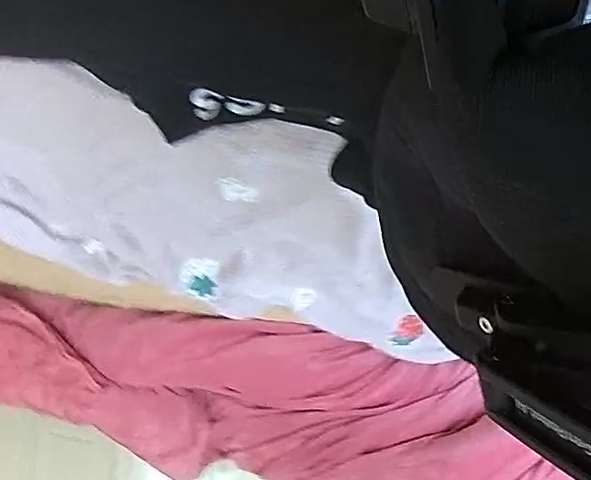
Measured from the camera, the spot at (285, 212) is 17.6 in away.
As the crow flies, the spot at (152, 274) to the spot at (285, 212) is 9.8 in.
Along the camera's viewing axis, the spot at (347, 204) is 16.2 in out.
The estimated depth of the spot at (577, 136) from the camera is 3.4 in.
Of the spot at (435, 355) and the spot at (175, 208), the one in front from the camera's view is the spot at (175, 208).
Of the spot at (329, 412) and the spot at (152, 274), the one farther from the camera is the spot at (329, 412).
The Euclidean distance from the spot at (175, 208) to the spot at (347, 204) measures 6.1 in.
